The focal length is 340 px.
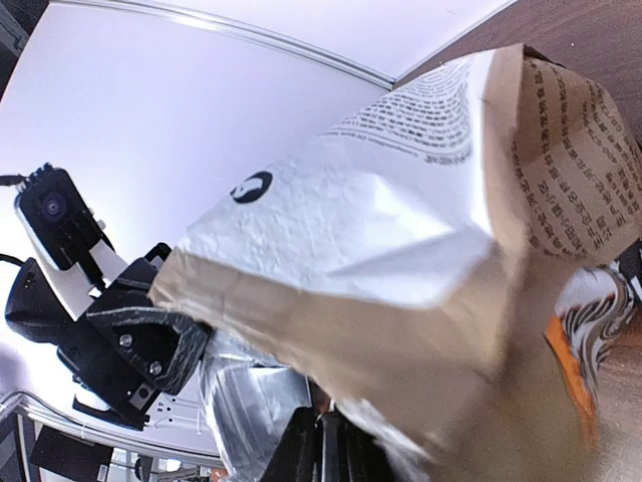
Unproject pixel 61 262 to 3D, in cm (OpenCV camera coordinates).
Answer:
(-13.9, 1.2, 14.1)

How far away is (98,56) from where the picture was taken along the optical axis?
1.928 feet

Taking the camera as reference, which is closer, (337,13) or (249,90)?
(337,13)

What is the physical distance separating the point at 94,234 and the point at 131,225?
0.56 meters

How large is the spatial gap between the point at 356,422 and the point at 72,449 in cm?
103.3

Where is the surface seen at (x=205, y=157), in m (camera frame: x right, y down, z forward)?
(-0.258, -0.174, 0.682)

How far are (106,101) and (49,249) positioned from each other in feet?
2.16

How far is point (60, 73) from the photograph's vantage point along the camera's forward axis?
557 mm

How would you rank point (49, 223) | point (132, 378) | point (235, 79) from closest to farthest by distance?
point (49, 223)
point (132, 378)
point (235, 79)

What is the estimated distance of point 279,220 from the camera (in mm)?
108

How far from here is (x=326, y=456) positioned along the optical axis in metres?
0.07

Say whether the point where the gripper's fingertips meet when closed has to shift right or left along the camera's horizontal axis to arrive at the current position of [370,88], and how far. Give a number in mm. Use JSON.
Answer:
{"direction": "right", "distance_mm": 111}

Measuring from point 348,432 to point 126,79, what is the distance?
0.81 m

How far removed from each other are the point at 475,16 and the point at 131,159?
0.72m

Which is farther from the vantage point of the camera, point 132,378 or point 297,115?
point 297,115

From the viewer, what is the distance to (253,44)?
2.310 ft

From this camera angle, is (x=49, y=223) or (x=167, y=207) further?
(x=167, y=207)

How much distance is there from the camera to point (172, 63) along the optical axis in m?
0.65

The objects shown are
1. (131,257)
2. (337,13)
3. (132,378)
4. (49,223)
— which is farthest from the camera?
(131,257)

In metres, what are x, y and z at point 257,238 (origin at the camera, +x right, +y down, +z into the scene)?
(-0.022, 0.000, 0.108)

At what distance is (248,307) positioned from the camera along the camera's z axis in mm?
100

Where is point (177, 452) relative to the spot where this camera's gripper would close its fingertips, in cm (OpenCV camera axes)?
(-36.6, 46.6, 57.2)

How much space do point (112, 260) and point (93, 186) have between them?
576 millimetres

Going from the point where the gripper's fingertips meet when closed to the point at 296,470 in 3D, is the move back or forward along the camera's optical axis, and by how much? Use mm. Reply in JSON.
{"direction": "back", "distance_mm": 33}

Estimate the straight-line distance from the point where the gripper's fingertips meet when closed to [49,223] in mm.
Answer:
162

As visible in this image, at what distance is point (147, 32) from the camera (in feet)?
2.04

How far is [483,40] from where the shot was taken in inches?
17.39
